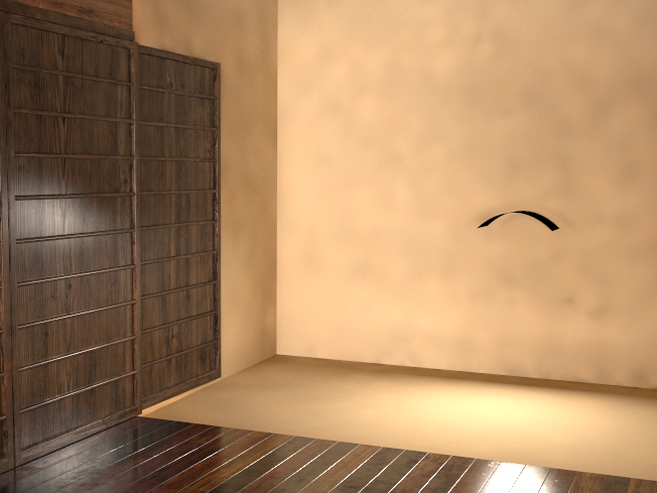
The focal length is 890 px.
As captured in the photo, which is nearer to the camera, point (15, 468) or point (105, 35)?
point (15, 468)

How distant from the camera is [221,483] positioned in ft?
12.7

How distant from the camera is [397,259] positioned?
20.4 ft

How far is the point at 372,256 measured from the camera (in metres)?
6.27

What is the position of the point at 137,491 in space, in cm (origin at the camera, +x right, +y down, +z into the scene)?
(-79, 102, 378)

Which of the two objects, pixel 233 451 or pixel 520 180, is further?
pixel 520 180

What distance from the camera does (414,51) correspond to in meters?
6.04

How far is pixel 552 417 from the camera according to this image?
4.98 metres

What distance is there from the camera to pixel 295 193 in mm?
6472

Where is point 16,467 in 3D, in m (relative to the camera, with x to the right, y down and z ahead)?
(-1.39, 0.99, 4.09)

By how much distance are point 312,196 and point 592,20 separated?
2241 millimetres

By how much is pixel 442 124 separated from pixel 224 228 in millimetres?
1616

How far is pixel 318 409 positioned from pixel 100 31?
93.5 inches

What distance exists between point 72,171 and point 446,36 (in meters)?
2.76

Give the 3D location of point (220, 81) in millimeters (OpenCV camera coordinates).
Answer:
(-675, -1035, 5656)

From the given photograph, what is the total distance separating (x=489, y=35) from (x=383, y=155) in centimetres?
108

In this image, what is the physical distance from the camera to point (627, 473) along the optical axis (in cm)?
410

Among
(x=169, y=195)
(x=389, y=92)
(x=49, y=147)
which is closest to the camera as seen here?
(x=49, y=147)

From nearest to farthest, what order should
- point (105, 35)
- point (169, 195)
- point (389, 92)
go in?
1. point (105, 35)
2. point (169, 195)
3. point (389, 92)

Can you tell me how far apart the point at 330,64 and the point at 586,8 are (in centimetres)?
179

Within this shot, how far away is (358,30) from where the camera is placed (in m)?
6.19

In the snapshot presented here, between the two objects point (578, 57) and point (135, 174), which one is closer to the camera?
point (135, 174)

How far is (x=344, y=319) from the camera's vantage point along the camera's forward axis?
6.40 meters
